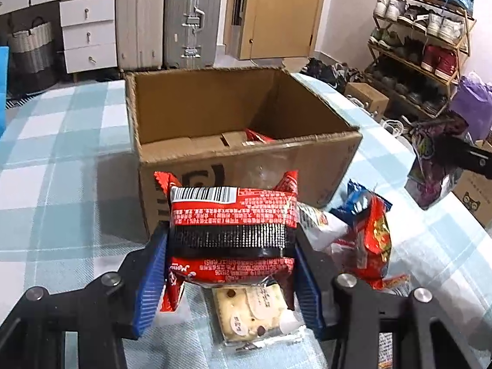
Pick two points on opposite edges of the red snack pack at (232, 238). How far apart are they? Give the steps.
True span ~ 5.1 cm
Edge pixels: (169, 241), (294, 237)
Span in the image = sqrt((294 - 169)**2 + (241 - 237)**2) = 125 px
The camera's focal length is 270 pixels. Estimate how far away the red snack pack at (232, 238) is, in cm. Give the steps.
Depth = focal length * true span / span in the image = 270 * 5.1 / 125 = 11.0 cm
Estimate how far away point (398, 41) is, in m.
1.452
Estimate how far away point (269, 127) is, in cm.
39.0
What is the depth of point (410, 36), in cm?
139.8
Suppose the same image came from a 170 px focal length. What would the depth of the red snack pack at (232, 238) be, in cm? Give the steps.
Depth = focal length * true span / span in the image = 170 * 5.1 / 125 = 6.9 cm
